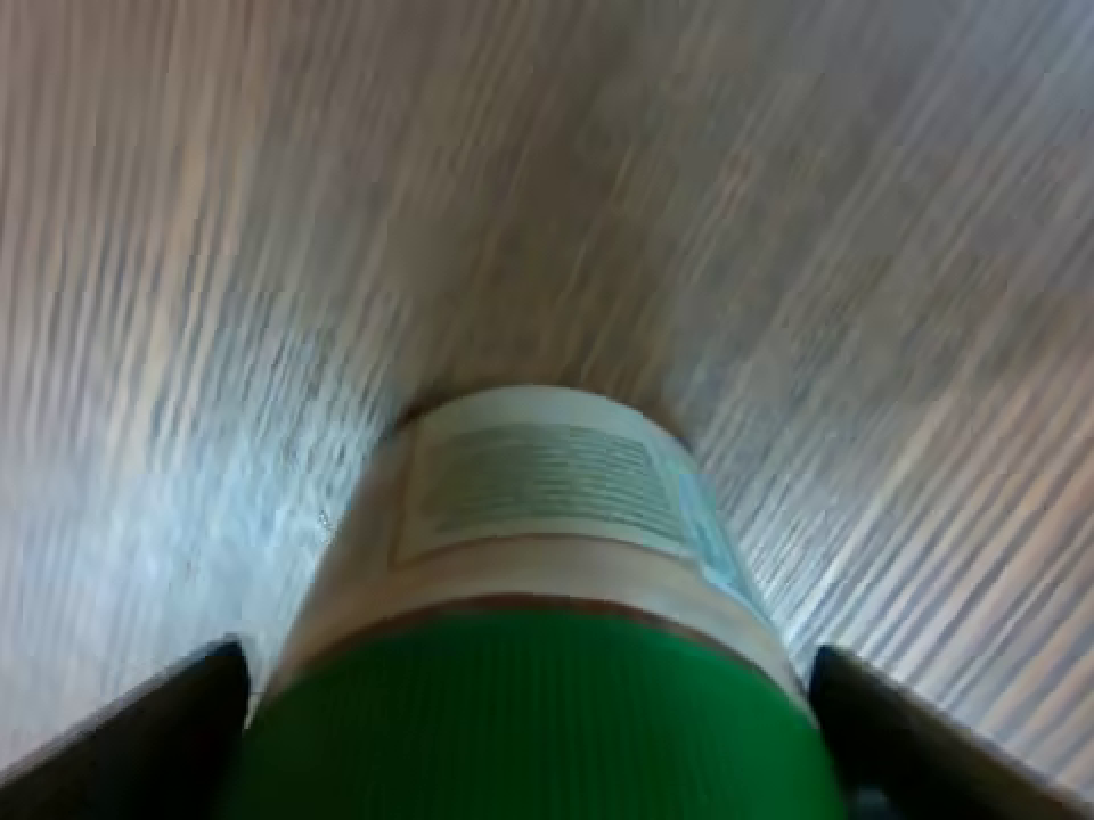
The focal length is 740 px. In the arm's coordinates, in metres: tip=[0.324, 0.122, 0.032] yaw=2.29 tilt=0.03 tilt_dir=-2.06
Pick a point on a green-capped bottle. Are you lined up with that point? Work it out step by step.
Green-capped bottle: pixel (545, 525)
Spot straight below the gripper: (529, 500)
Error right in the picture ≈ 0.003 m
Error up in the picture ≈ 0.024 m (measured parallel to the ground, though from here the point appears below the landing spot)
Picture right, in the arm's axes = (cos(yaw), sin(yaw)) = (cos(2.29), sin(2.29)) = (-0.659, 0.752)
Picture up, in the arm's axes = (-sin(yaw), cos(yaw)) = (-0.752, -0.659)
Move = error right · picture right + error up · picture up = 0.003 · (-0.659, 0.752) + 0.024 · (-0.752, -0.659) = (-0.020, -0.014) m
Target = tip + move = (0.324, 0.122) + (-0.020, -0.014) = (0.304, 0.108) m
Distance to move = √((-0.020)² + (-0.014)²) = 0.024 m
Lined up (within 0.02 m)? 0.024 ≥ 0.02, so no
